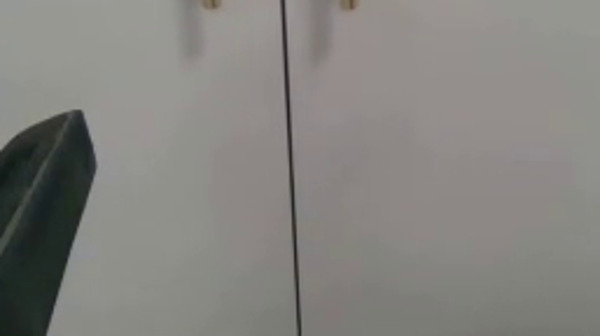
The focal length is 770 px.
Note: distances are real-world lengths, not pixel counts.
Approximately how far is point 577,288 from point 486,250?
0.085 m

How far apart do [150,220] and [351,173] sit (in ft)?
0.475

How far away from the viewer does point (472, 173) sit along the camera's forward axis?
0.518 metres

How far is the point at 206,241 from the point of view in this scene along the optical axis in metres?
0.551

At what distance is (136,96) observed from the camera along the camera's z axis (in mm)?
481

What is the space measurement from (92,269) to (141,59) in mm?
182

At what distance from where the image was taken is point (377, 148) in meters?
0.505

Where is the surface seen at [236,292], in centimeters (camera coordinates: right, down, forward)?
(-4.8, 9.5, 58.2)

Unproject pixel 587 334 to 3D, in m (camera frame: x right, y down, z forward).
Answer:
(0.232, 0.135, 0.611)

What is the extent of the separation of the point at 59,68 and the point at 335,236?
21.9 cm

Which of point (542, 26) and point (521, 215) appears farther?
point (521, 215)

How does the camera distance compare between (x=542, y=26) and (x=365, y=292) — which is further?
(x=365, y=292)

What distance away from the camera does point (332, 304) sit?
590 millimetres

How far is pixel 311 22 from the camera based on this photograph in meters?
0.452

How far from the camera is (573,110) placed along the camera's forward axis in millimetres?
489

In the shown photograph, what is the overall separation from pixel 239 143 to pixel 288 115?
0.039 meters

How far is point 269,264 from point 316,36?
18.8 cm

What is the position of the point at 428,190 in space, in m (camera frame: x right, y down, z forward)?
(0.088, 0.015, 0.526)

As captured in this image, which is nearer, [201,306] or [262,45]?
[262,45]

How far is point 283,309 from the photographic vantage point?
593mm

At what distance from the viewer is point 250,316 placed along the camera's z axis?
0.598 m
